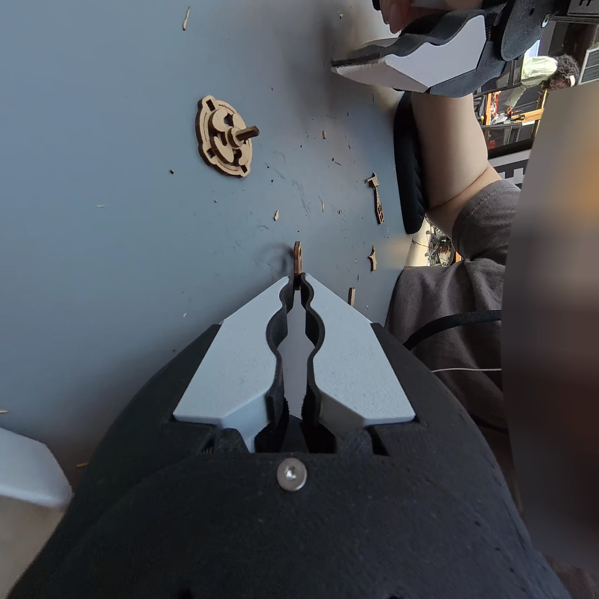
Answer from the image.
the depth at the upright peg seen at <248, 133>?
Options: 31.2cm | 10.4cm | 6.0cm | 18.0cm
10.4cm
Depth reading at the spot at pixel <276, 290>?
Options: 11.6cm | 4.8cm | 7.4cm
11.6cm
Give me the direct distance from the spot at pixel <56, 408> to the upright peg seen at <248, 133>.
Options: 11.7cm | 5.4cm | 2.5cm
11.7cm
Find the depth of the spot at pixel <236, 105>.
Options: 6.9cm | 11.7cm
11.7cm
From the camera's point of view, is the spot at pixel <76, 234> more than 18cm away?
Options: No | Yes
No
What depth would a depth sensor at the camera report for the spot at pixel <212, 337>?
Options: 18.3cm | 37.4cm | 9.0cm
9.0cm
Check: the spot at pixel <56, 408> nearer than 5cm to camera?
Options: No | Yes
No
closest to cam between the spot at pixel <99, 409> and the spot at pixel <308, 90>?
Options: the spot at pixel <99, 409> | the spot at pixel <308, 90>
the spot at pixel <99, 409>
